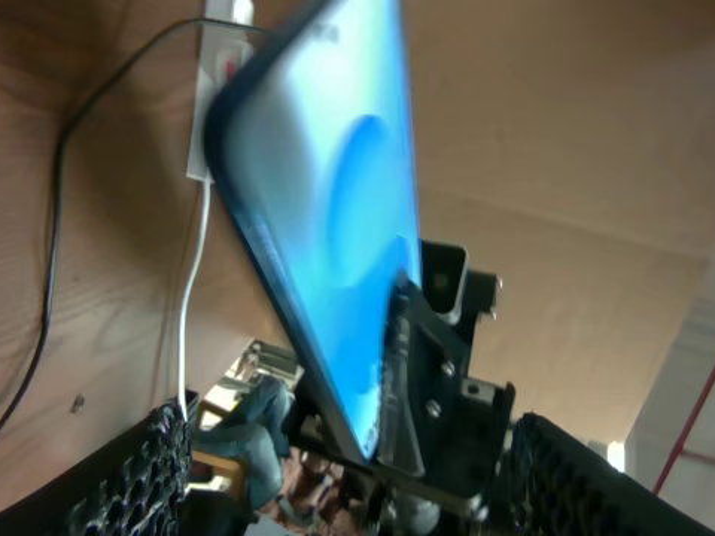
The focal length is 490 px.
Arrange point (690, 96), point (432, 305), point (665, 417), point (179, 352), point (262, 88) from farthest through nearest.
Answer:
point (665, 417), point (690, 96), point (179, 352), point (432, 305), point (262, 88)

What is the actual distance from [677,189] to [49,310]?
0.91 metres

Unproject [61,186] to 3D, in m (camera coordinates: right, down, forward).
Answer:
(-0.216, -0.059, 0.350)

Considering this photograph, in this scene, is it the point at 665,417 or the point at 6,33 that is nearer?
the point at 6,33

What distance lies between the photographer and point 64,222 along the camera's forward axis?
36.3cm

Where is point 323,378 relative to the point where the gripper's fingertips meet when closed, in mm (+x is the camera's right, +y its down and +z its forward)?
(-7, -5, 31)

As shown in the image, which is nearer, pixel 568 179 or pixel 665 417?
pixel 568 179

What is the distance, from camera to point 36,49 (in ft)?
0.97

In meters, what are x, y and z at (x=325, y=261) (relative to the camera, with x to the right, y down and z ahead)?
(-0.007, -0.001, 0.106)

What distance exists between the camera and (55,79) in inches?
12.52

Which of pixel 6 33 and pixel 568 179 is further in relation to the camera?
pixel 568 179

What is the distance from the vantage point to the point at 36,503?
0.200 ft

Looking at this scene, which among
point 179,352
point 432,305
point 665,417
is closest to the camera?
point 432,305

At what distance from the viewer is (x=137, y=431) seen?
0.08 meters

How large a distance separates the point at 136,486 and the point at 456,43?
0.89 meters

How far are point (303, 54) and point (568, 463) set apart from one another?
0.258ft

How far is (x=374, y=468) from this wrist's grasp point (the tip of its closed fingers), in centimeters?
10.9

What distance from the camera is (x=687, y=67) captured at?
2.515 feet

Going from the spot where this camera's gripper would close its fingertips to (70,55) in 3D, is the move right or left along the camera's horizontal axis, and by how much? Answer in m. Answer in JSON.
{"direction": "left", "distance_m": 0.194}

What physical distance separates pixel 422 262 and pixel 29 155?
0.26m

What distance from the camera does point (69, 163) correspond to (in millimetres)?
350

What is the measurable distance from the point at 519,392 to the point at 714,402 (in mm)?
2622

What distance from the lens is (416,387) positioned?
0.18 meters

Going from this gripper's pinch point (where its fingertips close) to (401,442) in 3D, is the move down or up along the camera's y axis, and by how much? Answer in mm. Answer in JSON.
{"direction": "down", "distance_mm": 33}

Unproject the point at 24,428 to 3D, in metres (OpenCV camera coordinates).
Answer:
(-0.265, 0.127, 0.378)

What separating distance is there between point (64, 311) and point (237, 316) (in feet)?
1.56

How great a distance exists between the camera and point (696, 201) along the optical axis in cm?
80.9
